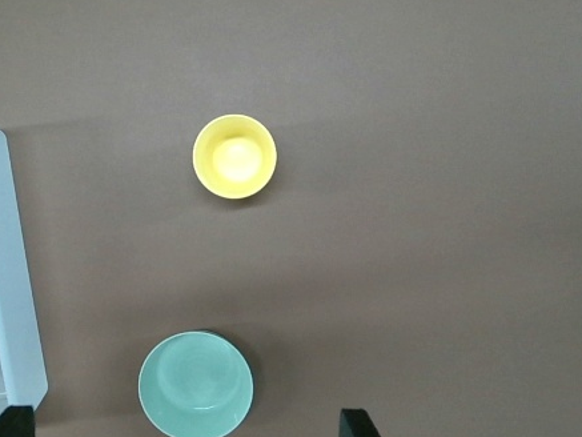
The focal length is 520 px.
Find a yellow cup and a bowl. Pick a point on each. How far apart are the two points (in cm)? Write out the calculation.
Yellow cup: pixel (235, 155), depth: about 52.9 cm
Bowl: pixel (196, 383), depth: about 57.9 cm
Gap across the image: about 25.2 cm
Depth gap = 57.9 - 52.9 = 5.0 cm
Total distance = sqrt(gap across the image^2 + depth gap^2) = sqrt(25.2^2 + 5.0^2) = 25.7 cm
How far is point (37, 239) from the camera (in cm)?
57.0
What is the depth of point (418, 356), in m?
0.57
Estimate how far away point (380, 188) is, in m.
0.55
